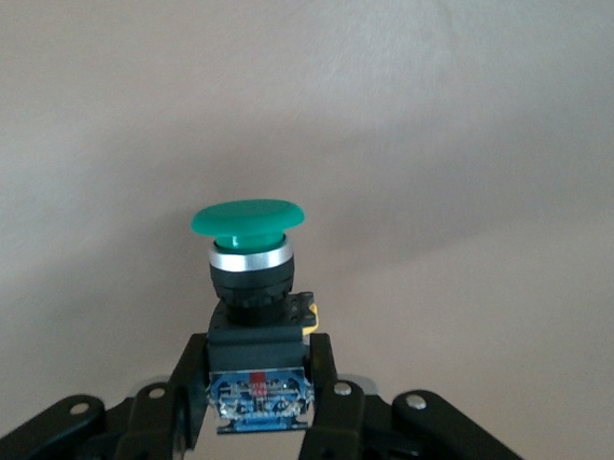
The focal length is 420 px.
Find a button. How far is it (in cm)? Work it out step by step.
Position in the image: (248, 221)
Endpoints: (192, 229), (297, 224)
Size in pixels = sqrt((297 - 192)^2 + (229 - 224)^2) = 105 px
Actual size ≈ 3.7 cm
Depth = focal length * actual size / size in pixels = 420 * 3.7 / 105 = 14.8 cm
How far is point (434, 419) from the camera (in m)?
0.10
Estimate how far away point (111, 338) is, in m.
0.26
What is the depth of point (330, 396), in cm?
11.3
